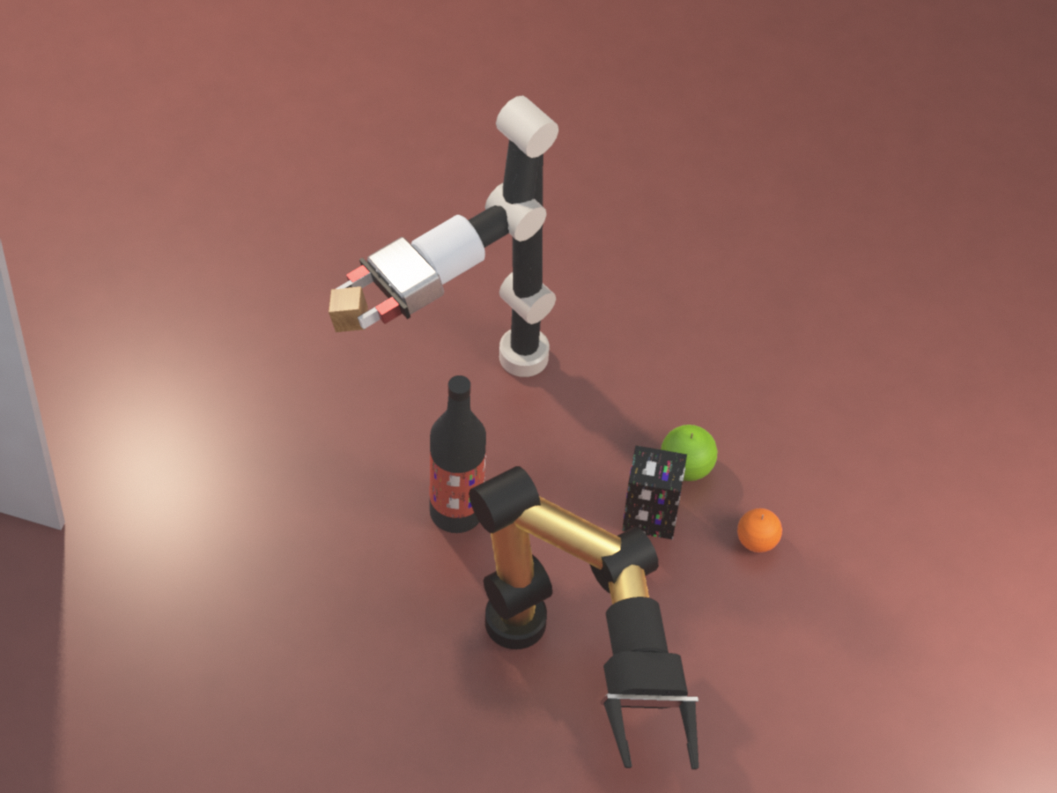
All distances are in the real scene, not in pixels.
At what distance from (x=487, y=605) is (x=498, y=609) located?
0.191 ft

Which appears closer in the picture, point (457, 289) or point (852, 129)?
point (457, 289)

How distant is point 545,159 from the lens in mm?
3650

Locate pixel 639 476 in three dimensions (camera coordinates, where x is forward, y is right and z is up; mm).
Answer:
(3149, 151, -109)

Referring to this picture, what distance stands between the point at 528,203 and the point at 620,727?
69.2 centimetres

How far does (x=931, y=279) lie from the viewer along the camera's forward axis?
3.534 metres

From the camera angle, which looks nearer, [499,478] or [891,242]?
[499,478]

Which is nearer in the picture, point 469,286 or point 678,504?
point 678,504

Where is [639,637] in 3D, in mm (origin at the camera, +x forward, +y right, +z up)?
(2929, 142, -307)

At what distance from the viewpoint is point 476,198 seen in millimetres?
3596

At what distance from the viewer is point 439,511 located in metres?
3.199

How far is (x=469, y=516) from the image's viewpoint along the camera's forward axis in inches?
126.09

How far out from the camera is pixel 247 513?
3235 mm

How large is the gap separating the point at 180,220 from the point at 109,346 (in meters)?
0.260

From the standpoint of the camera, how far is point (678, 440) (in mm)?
3250

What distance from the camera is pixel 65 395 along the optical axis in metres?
3.343

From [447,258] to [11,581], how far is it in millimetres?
761
